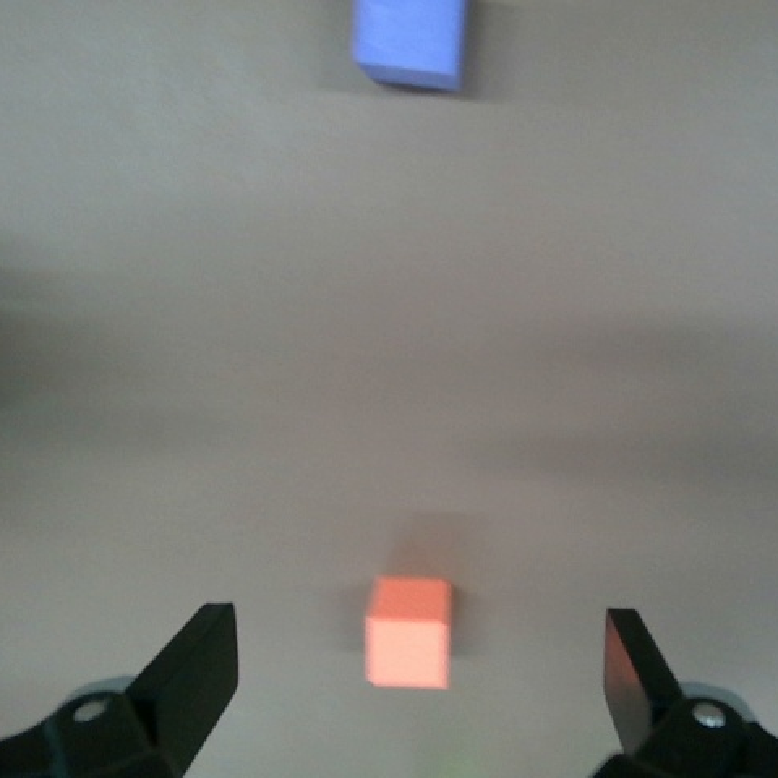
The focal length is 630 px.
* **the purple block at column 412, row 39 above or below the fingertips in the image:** above
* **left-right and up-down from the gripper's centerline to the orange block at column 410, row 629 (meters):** left by 0.031, then down by 0.166
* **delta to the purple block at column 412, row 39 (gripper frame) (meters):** left by 0.019, then up by 0.240, then forward by 0.228
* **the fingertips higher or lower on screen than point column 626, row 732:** higher
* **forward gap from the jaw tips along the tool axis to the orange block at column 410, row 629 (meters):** 0.314
